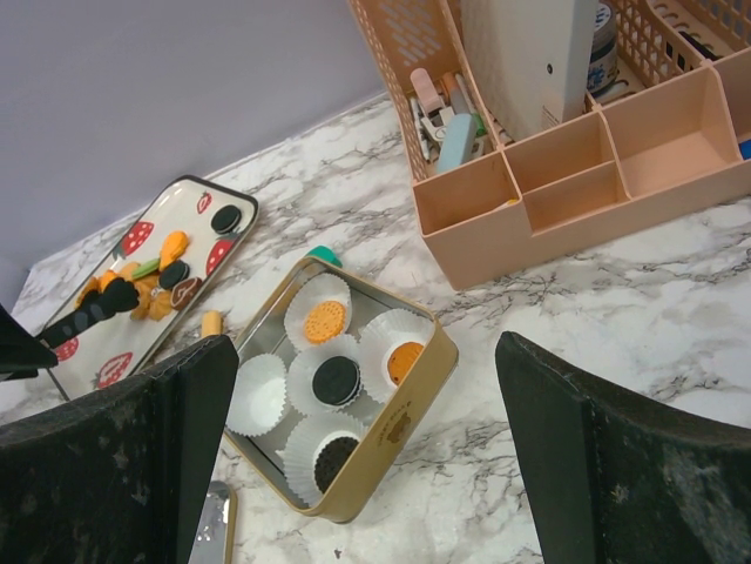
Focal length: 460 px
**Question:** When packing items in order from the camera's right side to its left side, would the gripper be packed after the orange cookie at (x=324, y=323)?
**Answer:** no

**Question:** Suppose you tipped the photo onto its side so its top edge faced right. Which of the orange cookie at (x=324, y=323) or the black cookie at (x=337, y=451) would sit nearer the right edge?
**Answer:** the orange cookie

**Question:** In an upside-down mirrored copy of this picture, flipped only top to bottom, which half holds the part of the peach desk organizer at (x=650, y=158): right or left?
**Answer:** right

